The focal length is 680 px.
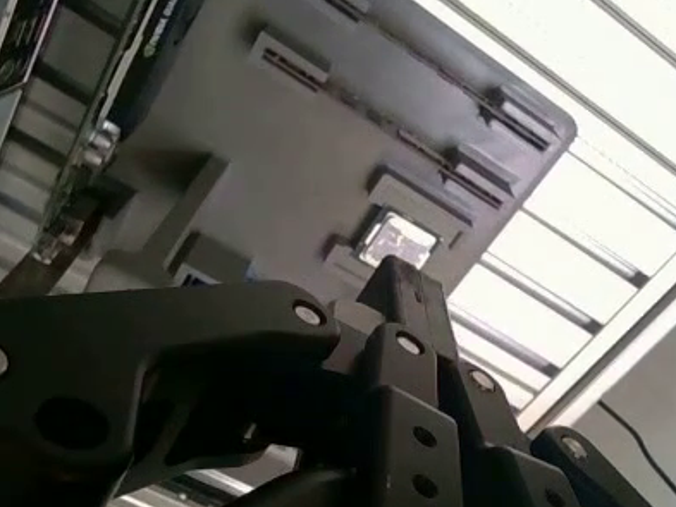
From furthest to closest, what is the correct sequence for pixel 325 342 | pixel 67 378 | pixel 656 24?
pixel 656 24
pixel 325 342
pixel 67 378

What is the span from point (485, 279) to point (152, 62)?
0.216 metres

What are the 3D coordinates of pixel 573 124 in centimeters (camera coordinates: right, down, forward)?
(11.9, -6.5, 34.3)

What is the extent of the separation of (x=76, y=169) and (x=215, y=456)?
22.5 centimetres

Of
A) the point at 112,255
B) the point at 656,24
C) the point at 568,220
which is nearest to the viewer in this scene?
the point at 112,255

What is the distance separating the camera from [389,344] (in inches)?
4.51

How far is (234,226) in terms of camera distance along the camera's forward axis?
380 mm

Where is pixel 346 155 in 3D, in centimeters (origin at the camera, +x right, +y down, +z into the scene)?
(0.5, -5.0, 35.7)

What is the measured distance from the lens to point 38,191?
15.30 inches

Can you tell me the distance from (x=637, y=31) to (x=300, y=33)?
162mm

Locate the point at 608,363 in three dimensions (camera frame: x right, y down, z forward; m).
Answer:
(0.169, 0.069, 0.413)

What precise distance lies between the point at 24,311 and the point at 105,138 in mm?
226

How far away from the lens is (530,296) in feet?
1.302

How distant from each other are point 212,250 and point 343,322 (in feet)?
0.851

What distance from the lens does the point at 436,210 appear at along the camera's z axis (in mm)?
358

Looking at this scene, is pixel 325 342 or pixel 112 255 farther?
pixel 112 255

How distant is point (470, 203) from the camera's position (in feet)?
1.189

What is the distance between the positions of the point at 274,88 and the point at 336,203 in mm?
67

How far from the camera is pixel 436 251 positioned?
0.371m

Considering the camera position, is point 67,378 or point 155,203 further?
point 155,203

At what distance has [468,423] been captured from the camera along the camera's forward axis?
107 mm

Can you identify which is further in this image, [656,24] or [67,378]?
[656,24]

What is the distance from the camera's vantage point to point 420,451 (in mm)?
86
